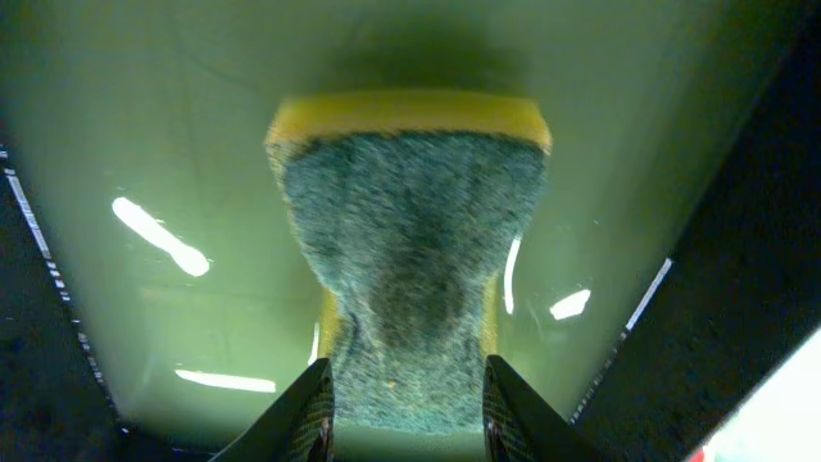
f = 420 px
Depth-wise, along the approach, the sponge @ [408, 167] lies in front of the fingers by 0.3in.
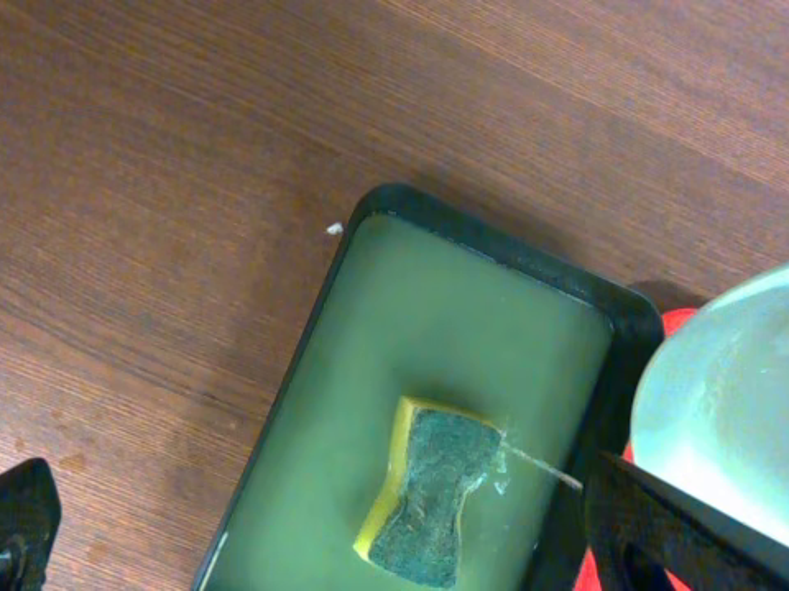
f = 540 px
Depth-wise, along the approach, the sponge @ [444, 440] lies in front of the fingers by 6.1in.
